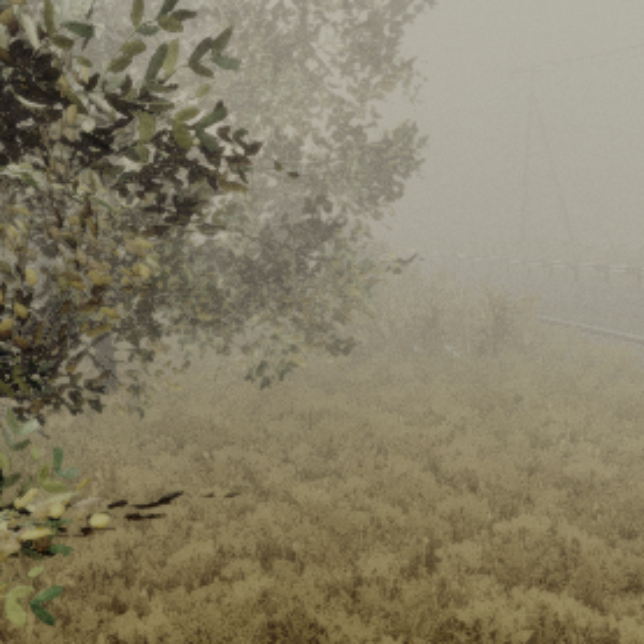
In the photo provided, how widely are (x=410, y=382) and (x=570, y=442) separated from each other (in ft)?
14.0

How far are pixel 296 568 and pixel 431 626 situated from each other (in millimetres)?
1646

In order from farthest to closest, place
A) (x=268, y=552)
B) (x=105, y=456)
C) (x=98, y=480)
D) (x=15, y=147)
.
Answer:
(x=105, y=456) → (x=98, y=480) → (x=268, y=552) → (x=15, y=147)

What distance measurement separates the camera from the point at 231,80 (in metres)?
13.7

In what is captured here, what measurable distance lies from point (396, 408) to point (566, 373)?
15.1 feet

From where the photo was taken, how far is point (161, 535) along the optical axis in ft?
29.2

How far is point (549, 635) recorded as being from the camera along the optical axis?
7.21m

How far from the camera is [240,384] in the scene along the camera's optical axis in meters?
17.3

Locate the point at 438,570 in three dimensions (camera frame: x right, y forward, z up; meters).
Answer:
(1.24, 8.29, -2.79)

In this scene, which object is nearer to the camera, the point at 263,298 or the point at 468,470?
the point at 468,470

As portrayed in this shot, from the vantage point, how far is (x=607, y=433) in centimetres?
1316

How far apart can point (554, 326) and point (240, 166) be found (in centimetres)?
2108

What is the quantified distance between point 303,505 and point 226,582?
1.86m

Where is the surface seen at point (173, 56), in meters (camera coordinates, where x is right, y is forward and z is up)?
(-0.86, 4.25, 1.46)

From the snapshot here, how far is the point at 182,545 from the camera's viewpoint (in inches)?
346

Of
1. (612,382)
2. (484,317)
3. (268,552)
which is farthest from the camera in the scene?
(484,317)

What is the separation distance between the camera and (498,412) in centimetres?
1338

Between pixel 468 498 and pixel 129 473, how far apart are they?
479cm

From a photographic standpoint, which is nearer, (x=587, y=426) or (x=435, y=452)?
(x=435, y=452)

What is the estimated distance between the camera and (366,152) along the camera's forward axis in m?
15.0

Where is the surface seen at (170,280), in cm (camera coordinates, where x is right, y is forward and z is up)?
(-208, 995, 53)

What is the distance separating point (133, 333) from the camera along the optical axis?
31.6 ft

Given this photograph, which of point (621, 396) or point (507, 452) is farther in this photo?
point (621, 396)
